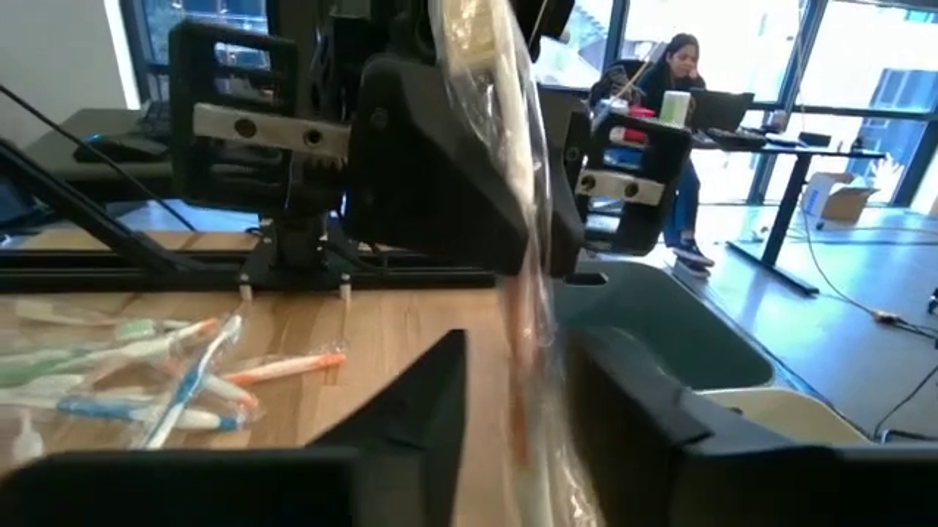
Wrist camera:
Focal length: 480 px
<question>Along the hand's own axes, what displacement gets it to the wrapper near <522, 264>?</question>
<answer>0.0 in to the left, 0.8 in up, 0.0 in forward</answer>
